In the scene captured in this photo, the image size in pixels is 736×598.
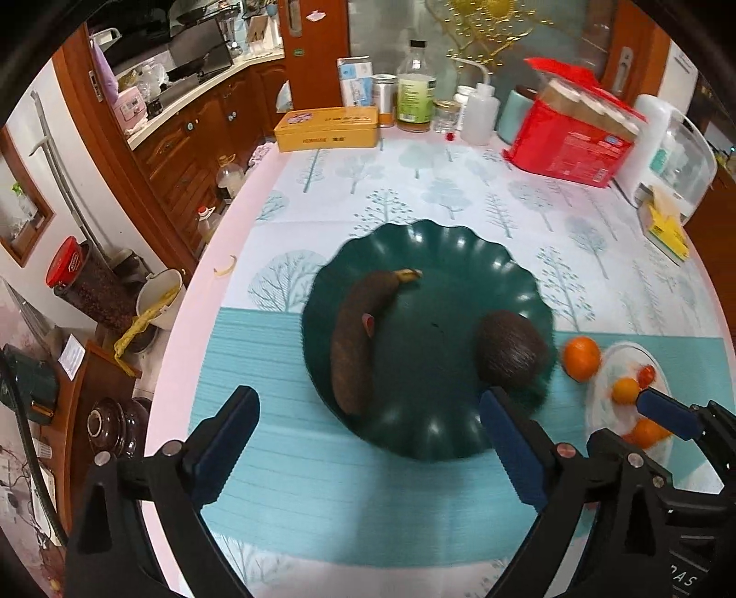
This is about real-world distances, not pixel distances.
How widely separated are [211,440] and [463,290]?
261 millimetres

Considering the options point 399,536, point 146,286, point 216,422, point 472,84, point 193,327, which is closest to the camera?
point 216,422

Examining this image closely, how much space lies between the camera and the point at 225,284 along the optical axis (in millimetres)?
297

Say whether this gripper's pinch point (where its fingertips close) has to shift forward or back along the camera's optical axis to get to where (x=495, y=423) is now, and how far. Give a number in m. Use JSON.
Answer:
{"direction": "back", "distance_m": 0.037}

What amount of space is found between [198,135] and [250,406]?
153.0 centimetres

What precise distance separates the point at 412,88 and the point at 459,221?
0.290 m

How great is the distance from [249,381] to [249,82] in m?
2.029

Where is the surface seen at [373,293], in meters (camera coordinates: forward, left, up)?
(0.247, -0.006, 0.016)

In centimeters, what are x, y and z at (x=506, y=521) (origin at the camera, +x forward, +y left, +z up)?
(17.2, -12.0, -18.1)

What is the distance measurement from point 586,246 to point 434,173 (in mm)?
264

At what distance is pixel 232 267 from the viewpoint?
1.012 feet

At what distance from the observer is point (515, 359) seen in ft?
0.630

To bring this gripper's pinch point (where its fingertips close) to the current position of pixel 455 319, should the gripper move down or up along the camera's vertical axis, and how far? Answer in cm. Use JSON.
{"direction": "up", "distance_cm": 2.7}

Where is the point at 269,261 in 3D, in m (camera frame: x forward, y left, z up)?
(0.310, 0.112, 0.058)

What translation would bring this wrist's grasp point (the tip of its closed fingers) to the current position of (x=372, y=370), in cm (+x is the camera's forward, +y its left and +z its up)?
(10.9, -0.5, -1.5)

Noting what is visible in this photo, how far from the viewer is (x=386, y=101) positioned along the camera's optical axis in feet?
1.419

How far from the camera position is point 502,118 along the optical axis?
0.446 meters

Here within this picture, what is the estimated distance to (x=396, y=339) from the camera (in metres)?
0.253

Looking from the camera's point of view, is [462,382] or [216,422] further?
[462,382]

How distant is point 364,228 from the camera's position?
13.03 inches

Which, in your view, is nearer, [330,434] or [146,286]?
[330,434]

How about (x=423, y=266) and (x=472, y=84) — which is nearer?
(x=423, y=266)

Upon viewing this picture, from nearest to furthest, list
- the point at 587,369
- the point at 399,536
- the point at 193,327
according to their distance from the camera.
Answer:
1. the point at 399,536
2. the point at 587,369
3. the point at 193,327

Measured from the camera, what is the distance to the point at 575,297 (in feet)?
0.919

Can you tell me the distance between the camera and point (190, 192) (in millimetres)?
1086

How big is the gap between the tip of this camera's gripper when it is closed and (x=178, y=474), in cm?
9.1

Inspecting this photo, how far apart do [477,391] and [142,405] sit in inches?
44.13
